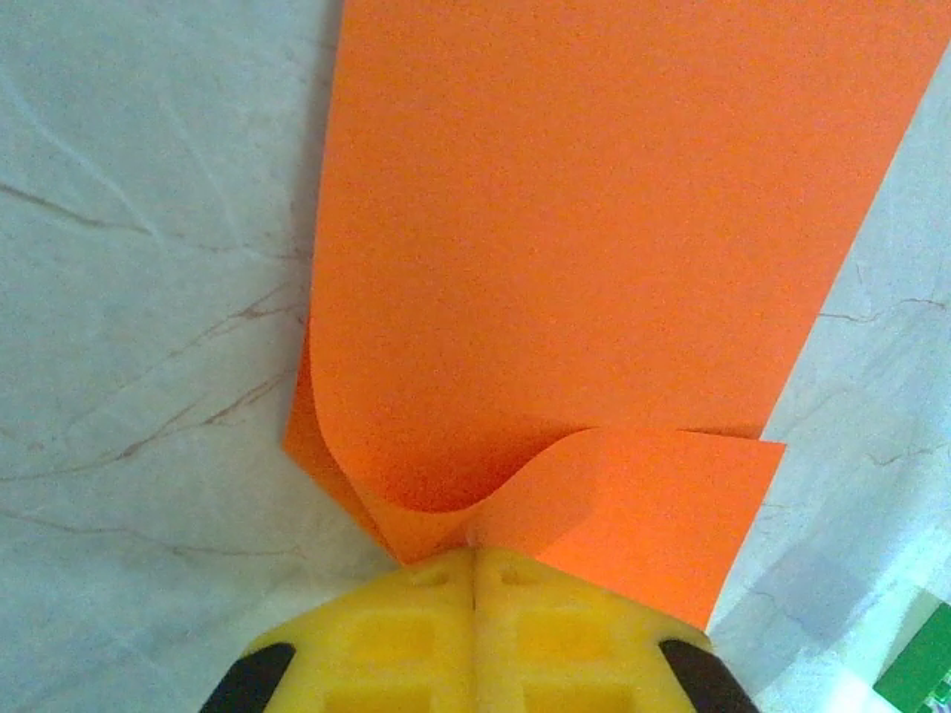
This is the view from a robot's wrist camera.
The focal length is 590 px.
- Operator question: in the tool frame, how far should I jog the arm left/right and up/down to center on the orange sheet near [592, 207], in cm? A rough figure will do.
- It's 2 centimetres right and 6 centimetres up.
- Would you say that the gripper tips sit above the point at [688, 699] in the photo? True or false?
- True.
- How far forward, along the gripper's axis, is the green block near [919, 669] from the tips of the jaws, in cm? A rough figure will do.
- Looks like 14 centimetres.
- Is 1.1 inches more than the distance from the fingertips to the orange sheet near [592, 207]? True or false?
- False
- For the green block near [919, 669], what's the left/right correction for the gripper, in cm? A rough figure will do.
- I'd say 24 centimetres right.
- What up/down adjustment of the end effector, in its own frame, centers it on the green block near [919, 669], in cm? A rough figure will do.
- Move the gripper 21 centimetres down.
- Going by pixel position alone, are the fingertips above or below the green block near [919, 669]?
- The fingertips appear above the green block near [919, 669] in the photo.
